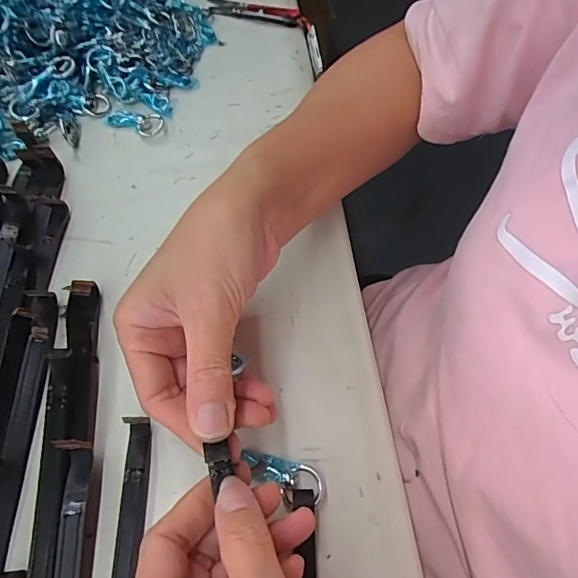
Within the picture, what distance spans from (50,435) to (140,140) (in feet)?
0.78

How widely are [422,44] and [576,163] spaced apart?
0.16 meters

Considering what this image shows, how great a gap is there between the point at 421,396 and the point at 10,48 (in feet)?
1.40

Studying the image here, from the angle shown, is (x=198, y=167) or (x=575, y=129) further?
(x=198, y=167)

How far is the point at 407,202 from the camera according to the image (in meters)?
0.45

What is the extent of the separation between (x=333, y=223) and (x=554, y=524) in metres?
0.20

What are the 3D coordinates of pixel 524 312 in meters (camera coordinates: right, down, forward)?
(0.112, 0.011, 0.219)

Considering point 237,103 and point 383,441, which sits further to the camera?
point 237,103

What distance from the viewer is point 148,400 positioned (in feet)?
0.71

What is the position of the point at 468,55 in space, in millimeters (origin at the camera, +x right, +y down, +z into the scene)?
(109, -142, 282)

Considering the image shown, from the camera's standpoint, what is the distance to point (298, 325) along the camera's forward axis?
28.8 centimetres

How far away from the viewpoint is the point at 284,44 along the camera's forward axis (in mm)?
425

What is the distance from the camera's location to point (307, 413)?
258mm

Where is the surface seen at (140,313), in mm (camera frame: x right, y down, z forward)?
(-70, 12, 215)

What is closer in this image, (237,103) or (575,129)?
(575,129)

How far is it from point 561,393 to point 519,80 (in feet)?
0.60

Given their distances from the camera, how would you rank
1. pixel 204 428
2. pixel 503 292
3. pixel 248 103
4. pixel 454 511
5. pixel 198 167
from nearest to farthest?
pixel 204 428 < pixel 503 292 < pixel 454 511 < pixel 198 167 < pixel 248 103

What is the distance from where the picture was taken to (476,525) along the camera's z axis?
251 mm

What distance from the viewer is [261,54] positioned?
1.389 ft

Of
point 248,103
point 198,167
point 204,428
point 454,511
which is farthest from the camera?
point 248,103

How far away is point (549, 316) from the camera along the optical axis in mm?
206

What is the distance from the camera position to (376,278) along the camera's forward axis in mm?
509

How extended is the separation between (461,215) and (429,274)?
9.7 cm
